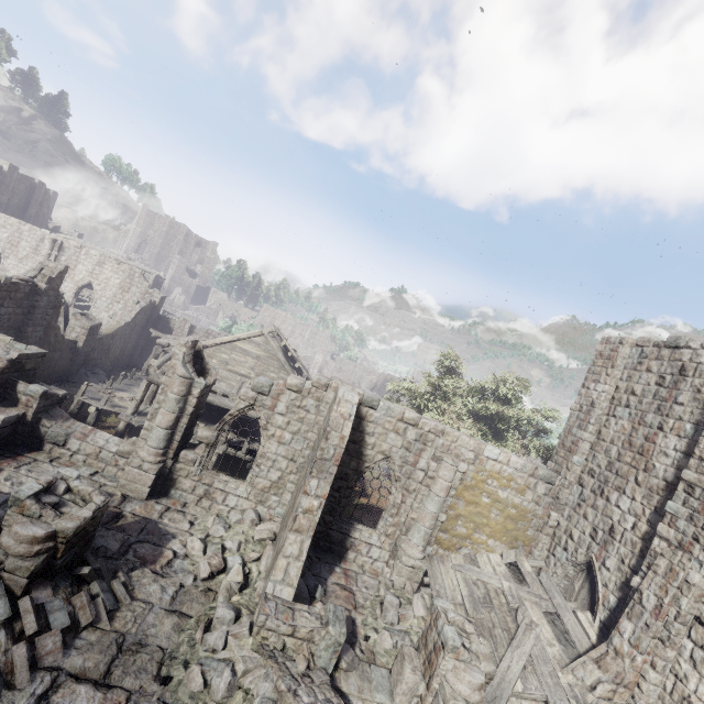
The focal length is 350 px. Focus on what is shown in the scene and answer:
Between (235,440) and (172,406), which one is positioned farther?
(235,440)

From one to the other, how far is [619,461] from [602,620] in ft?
16.2

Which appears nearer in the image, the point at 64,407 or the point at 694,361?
the point at 694,361

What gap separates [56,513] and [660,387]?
17.3m

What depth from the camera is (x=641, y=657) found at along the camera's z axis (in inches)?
353

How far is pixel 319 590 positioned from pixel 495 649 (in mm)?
5311

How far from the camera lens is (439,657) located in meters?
8.36

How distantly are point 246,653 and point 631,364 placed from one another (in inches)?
601

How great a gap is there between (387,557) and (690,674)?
27.5 ft

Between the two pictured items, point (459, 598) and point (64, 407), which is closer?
point (459, 598)

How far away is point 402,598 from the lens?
38.1 feet

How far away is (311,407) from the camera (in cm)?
1282

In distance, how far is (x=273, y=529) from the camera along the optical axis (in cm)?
1195

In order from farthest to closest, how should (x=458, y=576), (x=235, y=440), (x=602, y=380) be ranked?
1. (x=235, y=440)
2. (x=602, y=380)
3. (x=458, y=576)

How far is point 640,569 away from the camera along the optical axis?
9961 millimetres

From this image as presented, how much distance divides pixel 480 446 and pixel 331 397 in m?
6.03

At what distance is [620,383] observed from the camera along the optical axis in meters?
13.4

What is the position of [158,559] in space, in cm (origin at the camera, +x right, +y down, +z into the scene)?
(-532, 572, 970)

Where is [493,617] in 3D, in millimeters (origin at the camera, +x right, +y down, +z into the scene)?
(4458, 8378, 11102)

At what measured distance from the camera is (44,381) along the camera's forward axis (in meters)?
22.6

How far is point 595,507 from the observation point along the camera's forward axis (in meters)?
12.4

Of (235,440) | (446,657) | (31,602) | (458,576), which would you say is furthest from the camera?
(235,440)

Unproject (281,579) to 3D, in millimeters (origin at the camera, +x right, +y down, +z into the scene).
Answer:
(-1812, 5803, 8992)
